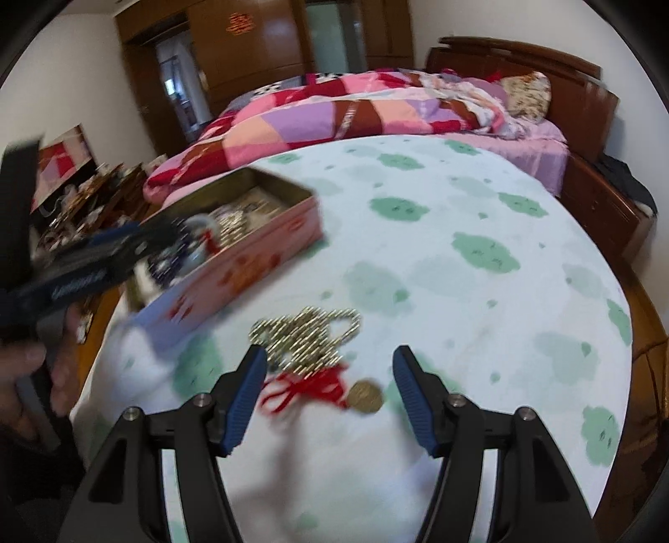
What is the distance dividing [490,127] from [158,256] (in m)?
1.228

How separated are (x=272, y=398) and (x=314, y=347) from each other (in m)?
0.046

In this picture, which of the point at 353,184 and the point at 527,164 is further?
the point at 527,164

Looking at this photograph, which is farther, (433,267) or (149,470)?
(433,267)

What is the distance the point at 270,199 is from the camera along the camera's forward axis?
0.307 meters

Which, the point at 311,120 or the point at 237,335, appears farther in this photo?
the point at 311,120

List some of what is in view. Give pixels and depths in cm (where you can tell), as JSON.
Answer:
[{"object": "pink tin box", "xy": [267, 259], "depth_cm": 22.1}, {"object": "red cord", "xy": [305, 386]}, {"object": "gold medallion", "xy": [365, 396], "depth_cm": 14.8}, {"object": "gold bead necklace", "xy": [311, 336]}]

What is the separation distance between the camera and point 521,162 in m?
0.782

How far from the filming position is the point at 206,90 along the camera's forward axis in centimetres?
225.2

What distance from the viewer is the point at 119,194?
4.753 feet

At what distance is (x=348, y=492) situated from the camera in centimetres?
10.8

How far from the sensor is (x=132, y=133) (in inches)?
75.74

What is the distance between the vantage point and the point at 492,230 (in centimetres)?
22.3

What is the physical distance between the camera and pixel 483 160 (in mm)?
312

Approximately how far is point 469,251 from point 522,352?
0.107m

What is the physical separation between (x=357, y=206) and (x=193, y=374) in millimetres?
236

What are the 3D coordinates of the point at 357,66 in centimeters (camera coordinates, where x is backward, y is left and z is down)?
(-241.2, -40.4, -285.6)

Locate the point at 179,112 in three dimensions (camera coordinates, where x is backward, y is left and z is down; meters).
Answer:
(-2.880, 2.348, -2.740)
